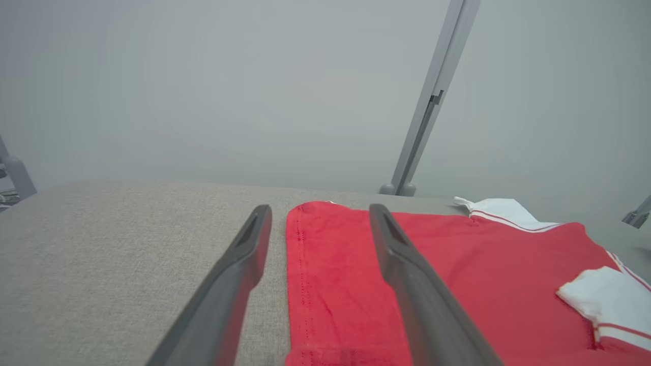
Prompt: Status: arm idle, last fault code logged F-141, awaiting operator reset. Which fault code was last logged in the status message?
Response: F-141

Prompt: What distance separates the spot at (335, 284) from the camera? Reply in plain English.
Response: I'd estimate 0.215 m.

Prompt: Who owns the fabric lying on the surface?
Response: The photo can't tell us who owns it.

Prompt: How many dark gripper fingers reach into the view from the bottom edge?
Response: Two fingers

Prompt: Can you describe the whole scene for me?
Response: A red piece of fabric with white parts trimmed in red lies on a speckled grey surface, with two dark gripper fingers in the foreground. Behind it is a plain pale grey background with a slanted metal post.

